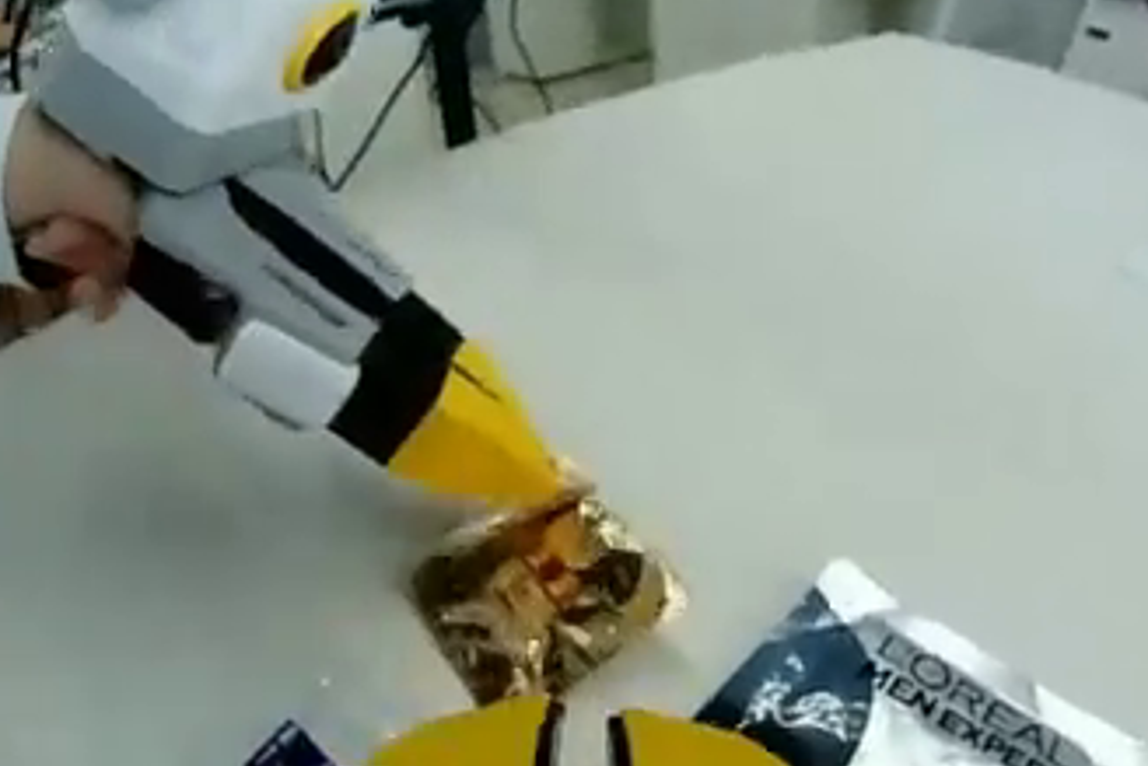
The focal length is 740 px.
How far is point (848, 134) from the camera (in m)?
0.536
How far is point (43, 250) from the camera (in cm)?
15.4
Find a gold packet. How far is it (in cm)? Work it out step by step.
Pixel: (530, 596)
Endpoints: (448, 656), (628, 528)
Span in the image = √((628 - 448)² + (656 - 528)²) = 221 px
Physical span ≈ 5.9 cm
Distance from the camera = focal length · physical span / span in the image = 740 · 5.9 / 221 = 19.8 cm
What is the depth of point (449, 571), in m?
0.192
